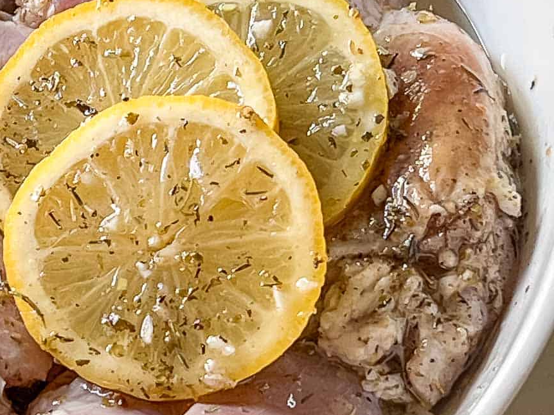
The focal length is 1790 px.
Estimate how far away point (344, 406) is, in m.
0.35
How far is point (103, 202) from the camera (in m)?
0.35
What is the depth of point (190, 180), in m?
0.35
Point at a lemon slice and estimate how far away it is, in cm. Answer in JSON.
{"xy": [168, 247], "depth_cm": 34.5}
